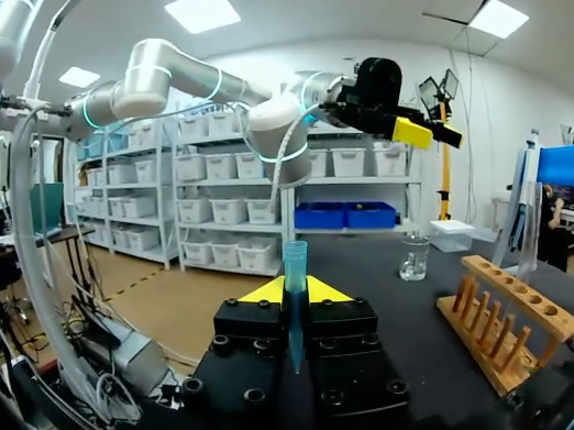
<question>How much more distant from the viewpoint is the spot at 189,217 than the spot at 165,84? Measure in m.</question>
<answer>1.76 metres</answer>
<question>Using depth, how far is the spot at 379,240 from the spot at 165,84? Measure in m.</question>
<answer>0.76 metres</answer>
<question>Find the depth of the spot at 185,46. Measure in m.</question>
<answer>2.12 metres</answer>
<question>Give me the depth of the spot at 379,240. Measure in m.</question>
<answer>0.73 metres</answer>
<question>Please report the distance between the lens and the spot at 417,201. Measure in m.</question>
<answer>2.13 metres</answer>
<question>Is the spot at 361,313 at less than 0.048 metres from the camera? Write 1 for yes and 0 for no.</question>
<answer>0</answer>
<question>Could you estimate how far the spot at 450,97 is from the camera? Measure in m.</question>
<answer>1.38 metres</answer>
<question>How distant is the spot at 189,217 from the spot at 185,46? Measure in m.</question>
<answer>2.11 metres</answer>
